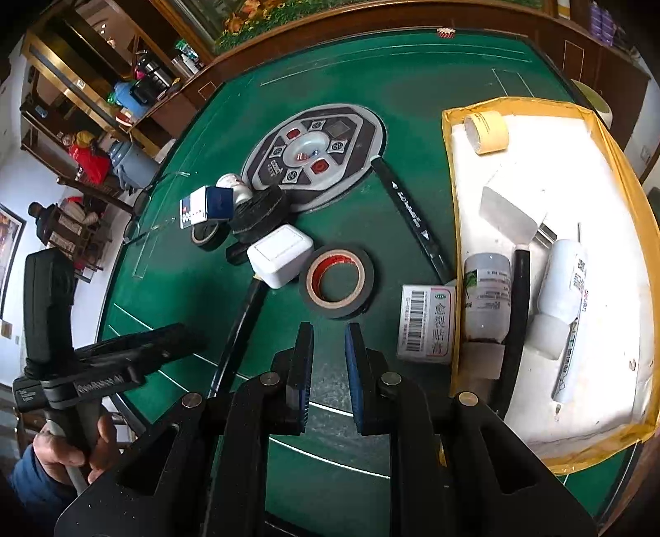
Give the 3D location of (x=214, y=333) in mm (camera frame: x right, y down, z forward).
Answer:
(-118, 66, 242)

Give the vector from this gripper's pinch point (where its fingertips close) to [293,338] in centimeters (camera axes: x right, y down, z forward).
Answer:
(-2.9, 2.1, 7.8)

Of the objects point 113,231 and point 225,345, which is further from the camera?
point 113,231

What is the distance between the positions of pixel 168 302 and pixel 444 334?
1.053ft

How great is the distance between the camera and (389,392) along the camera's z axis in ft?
0.247

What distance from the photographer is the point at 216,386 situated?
20.5cm

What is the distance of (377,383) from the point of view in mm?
81

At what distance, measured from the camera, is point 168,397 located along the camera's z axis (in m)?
0.237

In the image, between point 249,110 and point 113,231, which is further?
point 113,231

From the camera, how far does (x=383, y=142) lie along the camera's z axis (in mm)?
249

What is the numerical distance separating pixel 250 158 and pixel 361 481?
39.5cm

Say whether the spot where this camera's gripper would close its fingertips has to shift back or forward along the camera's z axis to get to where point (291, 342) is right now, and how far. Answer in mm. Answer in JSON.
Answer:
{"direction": "forward", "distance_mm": 77}

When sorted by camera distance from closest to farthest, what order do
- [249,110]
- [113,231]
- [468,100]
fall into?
[468,100]
[249,110]
[113,231]

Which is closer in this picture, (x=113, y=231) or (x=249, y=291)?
(x=249, y=291)

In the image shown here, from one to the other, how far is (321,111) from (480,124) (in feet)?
0.740

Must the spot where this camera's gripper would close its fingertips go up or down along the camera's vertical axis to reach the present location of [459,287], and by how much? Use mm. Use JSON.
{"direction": "up", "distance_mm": 26}

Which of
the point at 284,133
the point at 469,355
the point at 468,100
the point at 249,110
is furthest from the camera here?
the point at 249,110

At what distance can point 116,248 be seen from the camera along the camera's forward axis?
2163 mm

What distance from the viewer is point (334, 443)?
163mm

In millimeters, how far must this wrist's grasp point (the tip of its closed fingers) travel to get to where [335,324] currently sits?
71

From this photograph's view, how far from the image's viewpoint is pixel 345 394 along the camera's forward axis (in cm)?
17.5

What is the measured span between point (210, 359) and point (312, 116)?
13.22 inches

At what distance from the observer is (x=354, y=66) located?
34.3 cm

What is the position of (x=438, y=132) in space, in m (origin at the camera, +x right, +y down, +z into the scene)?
(0.121, -0.149, 0.228)

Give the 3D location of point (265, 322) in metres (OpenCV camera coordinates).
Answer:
(-0.056, 0.048, 0.224)

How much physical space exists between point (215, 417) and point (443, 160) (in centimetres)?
26.0

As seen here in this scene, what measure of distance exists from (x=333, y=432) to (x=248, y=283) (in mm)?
160
